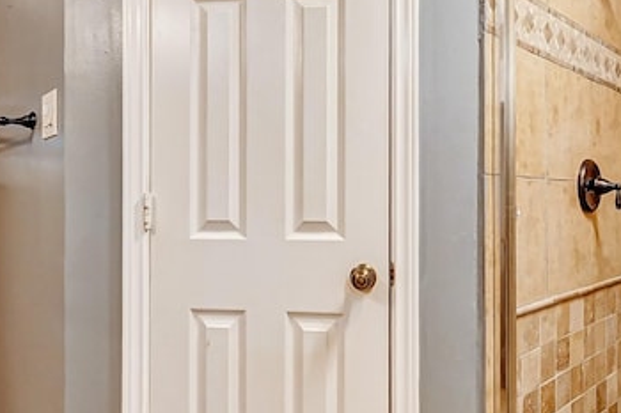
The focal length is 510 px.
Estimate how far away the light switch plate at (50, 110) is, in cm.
134.6
